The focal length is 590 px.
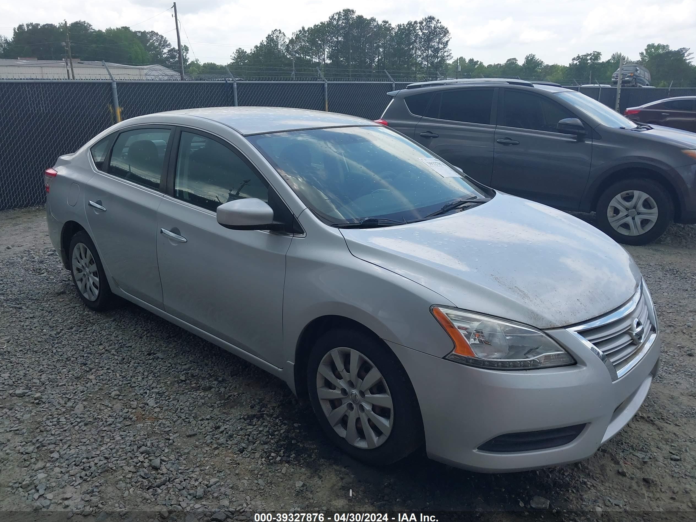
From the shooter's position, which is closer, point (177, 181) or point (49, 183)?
point (177, 181)

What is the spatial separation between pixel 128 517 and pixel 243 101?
1123 cm

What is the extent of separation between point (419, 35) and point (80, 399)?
48.1 meters

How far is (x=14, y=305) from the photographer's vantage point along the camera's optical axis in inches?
202

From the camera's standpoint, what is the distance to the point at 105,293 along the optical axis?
4.66 metres

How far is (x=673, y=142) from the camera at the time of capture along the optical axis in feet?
21.7

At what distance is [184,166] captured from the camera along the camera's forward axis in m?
3.79

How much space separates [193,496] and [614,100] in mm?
21721

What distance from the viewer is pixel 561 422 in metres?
2.39

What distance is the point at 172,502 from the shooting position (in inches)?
105

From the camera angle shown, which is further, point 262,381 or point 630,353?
point 262,381

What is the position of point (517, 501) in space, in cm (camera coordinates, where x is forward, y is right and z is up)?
(266, 77, -109)

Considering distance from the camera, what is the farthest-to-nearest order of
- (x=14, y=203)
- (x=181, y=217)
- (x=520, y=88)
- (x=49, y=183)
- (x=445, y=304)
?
(x=14, y=203), (x=520, y=88), (x=49, y=183), (x=181, y=217), (x=445, y=304)

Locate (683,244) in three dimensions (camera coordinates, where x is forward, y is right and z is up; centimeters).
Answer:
(692, 397, 19)

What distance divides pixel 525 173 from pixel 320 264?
5.12m

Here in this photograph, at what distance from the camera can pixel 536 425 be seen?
2376 millimetres

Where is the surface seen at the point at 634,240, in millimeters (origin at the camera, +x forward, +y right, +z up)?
(6789, 3326, 241)

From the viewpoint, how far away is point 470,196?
12.3 feet

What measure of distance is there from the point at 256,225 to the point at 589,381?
1720mm

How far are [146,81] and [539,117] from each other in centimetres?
714

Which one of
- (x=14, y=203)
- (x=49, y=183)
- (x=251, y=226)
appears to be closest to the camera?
(x=251, y=226)

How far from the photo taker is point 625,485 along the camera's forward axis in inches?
109

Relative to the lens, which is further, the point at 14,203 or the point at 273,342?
the point at 14,203
